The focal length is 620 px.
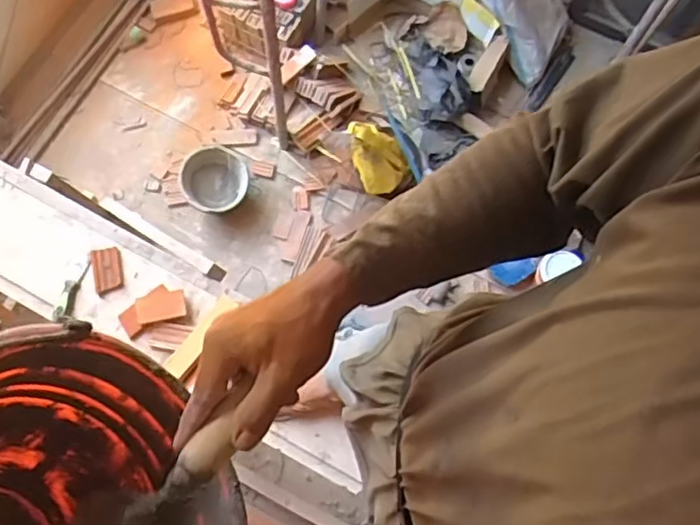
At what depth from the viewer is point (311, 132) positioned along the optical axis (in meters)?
2.596

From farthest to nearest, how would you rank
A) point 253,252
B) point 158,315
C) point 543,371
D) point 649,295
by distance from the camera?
point 253,252 → point 158,315 → point 543,371 → point 649,295

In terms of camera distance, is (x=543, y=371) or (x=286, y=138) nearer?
(x=543, y=371)

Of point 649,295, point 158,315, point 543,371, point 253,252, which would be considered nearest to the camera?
point 649,295

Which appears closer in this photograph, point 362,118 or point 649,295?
point 649,295

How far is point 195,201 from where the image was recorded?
2487 mm

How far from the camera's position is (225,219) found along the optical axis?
2.542m

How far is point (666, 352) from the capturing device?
0.778ft

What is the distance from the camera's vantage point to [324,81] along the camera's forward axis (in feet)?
8.549

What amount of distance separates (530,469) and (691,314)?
0.343ft

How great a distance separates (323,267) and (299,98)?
2240 mm

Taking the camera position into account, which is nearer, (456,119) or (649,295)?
(649,295)

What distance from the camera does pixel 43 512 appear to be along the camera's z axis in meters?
0.509

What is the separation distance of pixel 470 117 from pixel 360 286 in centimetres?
231.8

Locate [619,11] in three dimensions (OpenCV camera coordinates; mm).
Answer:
(1058, -992, 2496)

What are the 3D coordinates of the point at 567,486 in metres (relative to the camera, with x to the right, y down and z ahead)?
(0.090, 0.093, 0.266)

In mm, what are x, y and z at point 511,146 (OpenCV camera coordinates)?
(113, -81, 441)

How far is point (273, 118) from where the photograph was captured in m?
2.561

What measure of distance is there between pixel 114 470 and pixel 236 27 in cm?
248.9

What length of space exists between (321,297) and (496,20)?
2.556 meters

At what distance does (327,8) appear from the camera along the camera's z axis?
2705 mm

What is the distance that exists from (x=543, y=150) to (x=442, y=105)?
2277mm

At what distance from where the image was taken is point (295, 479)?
2.308 m
